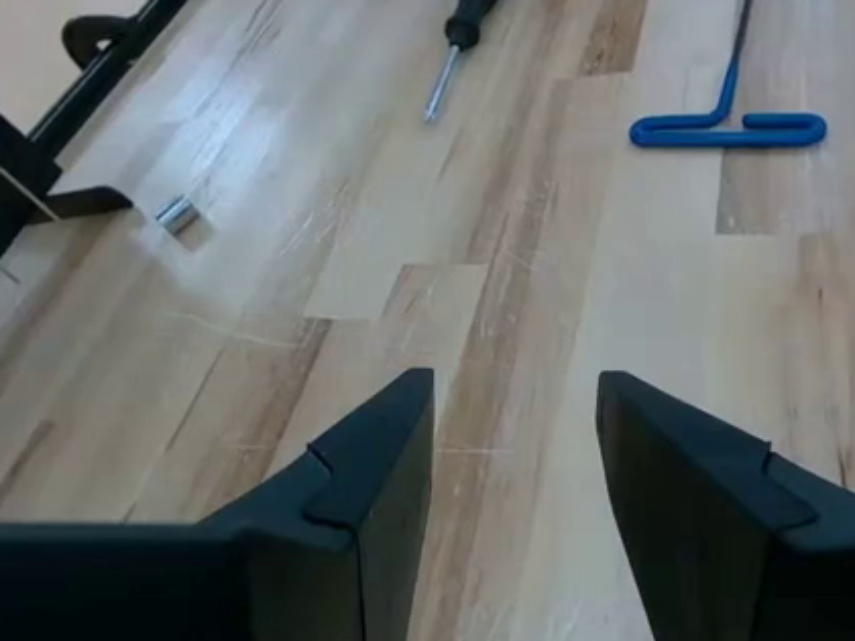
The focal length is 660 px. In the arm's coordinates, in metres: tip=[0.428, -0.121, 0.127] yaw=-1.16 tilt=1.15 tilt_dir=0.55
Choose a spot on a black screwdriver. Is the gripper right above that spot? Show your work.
Black screwdriver: at (467, 17)
Going straight down, the gripper lands at: (616, 625)
Gap right in the picture ≈ -0.027 m
Gap up in the picture ≈ 0.327 m
Picture right, in the arm's axes = (cos(yaw), sin(yaw)) = (cos(-1.16), sin(-1.16)) = (0.399, -0.917)
Picture up, in the arm's axes = (-sin(yaw), cos(yaw)) = (0.917, 0.399)
Move = gap right · picture right + gap up · picture up = -0.027 · (0.399, -0.917) + 0.327 · (0.917, 0.399) = (0.289, 0.155) m
Goal = tip + move = (0.428, -0.121) + (0.289, 0.155) = (0.717, 0.034) m
Distance to move = √(0.289² + 0.155²) = 0.328 m
Lined up (within 0.02 m)? 0.328 ≥ 0.02, so no
